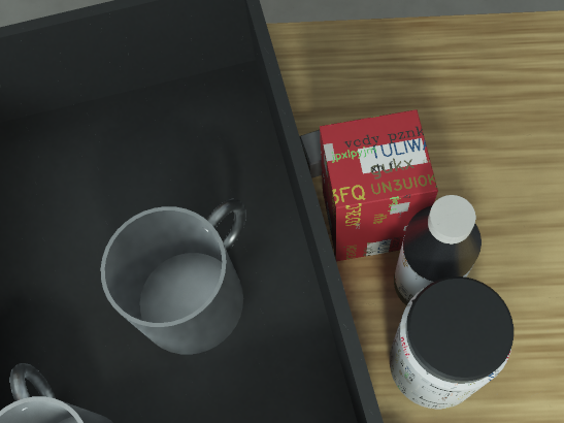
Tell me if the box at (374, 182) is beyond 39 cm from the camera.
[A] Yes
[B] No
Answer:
A
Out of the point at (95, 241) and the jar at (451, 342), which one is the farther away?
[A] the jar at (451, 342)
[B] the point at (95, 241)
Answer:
B
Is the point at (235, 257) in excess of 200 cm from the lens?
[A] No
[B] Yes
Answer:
A
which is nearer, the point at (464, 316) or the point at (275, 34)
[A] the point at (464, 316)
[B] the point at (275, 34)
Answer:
A
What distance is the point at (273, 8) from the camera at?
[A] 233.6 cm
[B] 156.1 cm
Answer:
B
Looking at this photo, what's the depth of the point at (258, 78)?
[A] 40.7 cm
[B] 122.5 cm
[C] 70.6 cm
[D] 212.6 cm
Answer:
C
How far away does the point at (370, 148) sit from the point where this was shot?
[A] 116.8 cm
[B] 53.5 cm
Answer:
B
